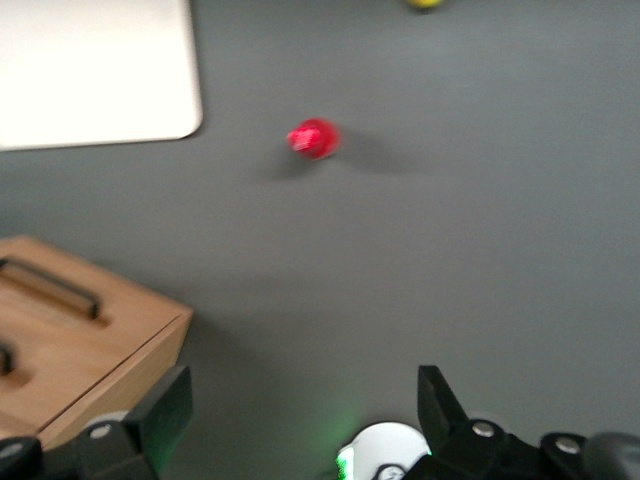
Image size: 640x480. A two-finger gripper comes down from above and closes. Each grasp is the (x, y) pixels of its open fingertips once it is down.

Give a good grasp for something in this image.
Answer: [[308, 165], [319, 115]]

